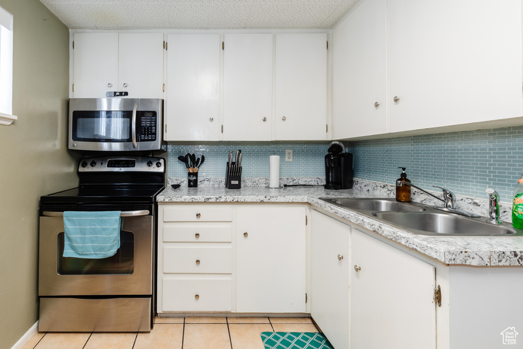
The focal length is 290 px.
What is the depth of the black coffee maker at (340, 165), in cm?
231.2
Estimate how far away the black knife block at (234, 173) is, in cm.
231.6
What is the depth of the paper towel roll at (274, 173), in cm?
236.5
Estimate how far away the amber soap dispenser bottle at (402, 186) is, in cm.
172.0
